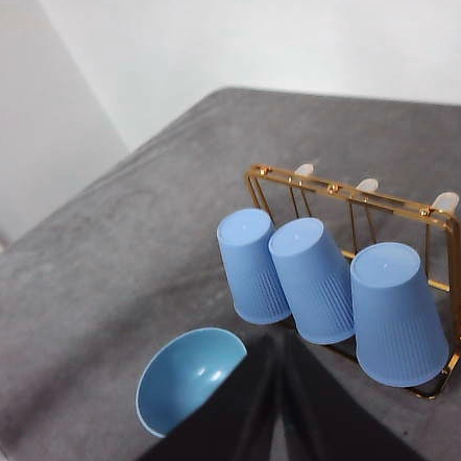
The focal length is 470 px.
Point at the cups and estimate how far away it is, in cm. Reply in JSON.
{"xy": [395, 312], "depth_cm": 36.8}
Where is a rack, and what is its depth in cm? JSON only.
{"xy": [352, 191], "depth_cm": 41.8}
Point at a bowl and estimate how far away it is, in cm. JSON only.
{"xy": [190, 379], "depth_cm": 51.5}
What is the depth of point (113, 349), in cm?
60.8
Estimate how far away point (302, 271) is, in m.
0.42
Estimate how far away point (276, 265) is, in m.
0.43
